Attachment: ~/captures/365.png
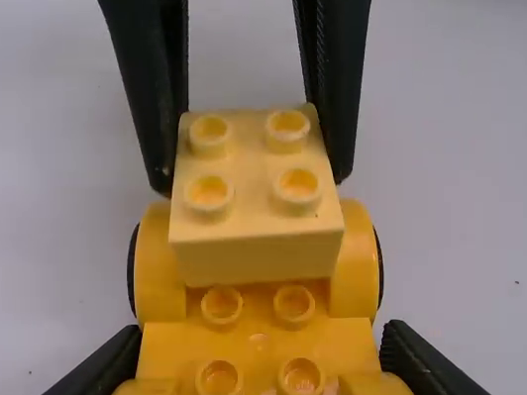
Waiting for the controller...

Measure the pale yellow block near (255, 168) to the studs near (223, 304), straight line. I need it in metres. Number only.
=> 0.032
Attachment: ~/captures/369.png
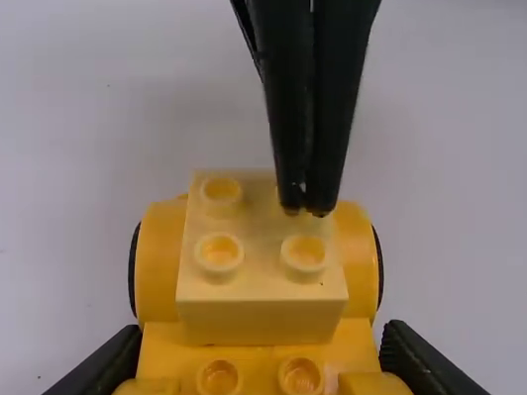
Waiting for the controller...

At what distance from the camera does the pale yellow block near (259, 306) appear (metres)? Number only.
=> 0.069
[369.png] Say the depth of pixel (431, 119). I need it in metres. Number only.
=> 0.176
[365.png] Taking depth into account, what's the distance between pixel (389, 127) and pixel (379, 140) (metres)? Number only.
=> 0.011
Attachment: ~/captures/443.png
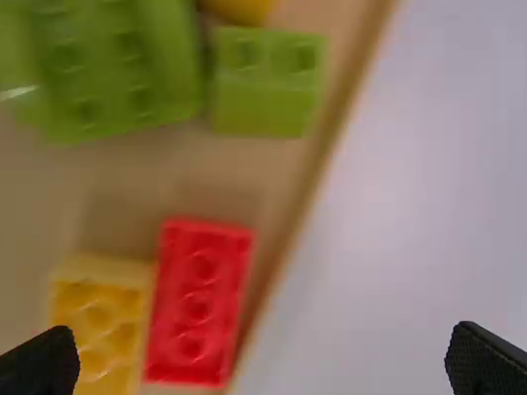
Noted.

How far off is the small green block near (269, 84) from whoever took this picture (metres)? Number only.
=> 0.120
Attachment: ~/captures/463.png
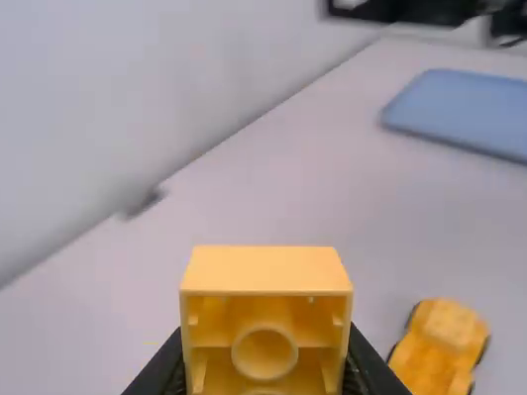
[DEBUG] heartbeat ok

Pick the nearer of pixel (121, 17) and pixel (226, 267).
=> pixel (226, 267)
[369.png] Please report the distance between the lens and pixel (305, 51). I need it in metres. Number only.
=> 0.063
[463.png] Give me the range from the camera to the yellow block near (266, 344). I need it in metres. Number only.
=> 0.079
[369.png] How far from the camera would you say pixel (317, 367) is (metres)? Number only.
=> 0.070
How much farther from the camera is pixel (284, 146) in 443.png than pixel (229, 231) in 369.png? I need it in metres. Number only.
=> 0.073
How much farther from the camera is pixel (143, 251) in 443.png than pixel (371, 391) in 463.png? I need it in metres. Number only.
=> 0.092
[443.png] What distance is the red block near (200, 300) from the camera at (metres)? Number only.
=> 0.148
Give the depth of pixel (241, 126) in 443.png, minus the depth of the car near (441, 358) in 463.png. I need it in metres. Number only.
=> -0.166
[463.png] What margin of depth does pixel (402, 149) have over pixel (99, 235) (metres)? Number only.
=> 0.103
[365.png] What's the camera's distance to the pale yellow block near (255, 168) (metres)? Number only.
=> 0.081
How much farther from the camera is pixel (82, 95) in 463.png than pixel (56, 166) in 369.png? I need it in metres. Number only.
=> 0.306
